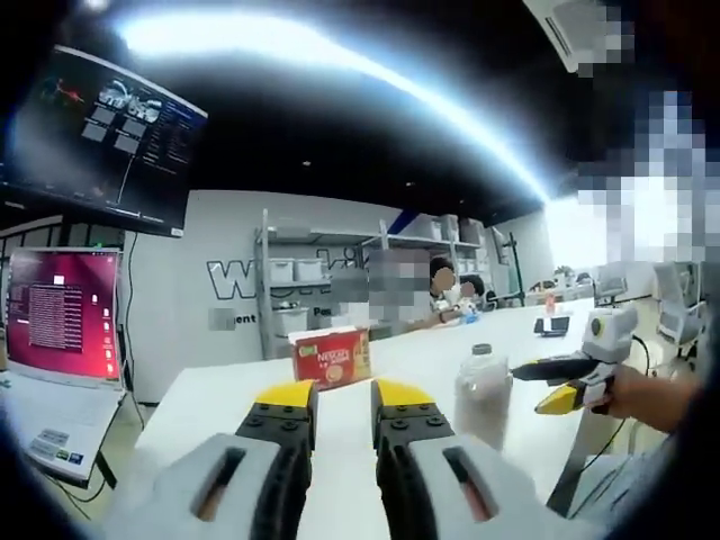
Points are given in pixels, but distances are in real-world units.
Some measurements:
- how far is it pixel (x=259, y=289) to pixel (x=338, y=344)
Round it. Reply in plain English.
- About 7 feet apart.
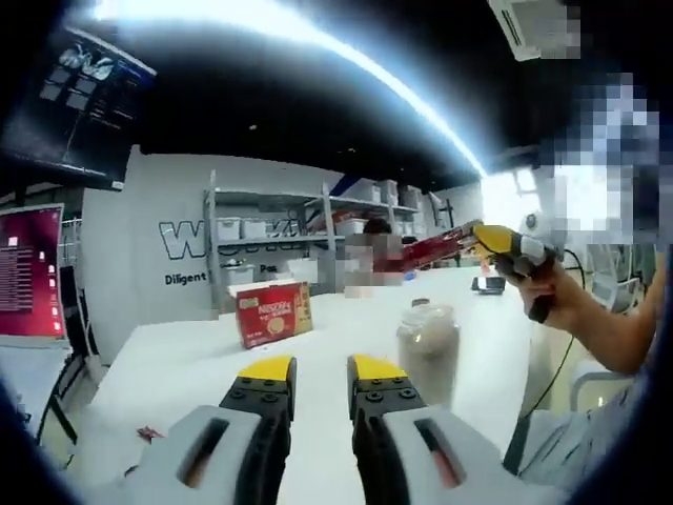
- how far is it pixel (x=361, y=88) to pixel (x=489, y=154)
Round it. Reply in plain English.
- About 11 feet apart.
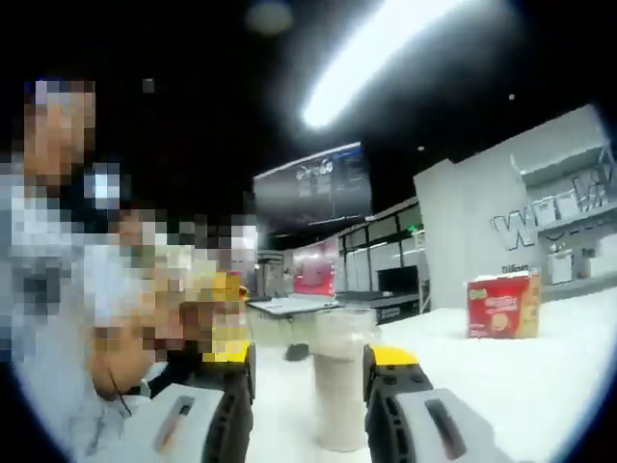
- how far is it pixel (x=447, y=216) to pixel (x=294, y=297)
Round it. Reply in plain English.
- About 8 feet apart.
